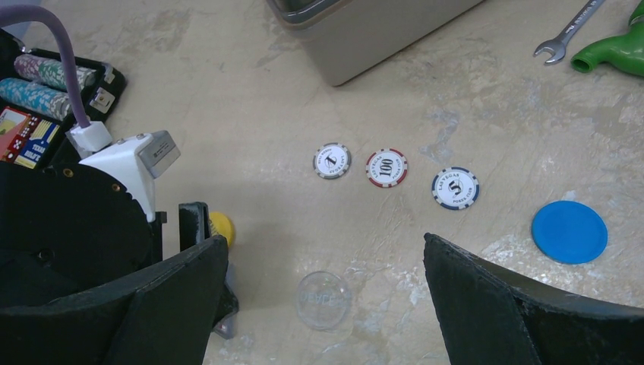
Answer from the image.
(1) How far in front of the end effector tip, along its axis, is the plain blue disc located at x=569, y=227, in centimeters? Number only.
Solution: 7.0
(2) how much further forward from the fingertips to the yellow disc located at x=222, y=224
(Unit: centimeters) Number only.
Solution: 12.9
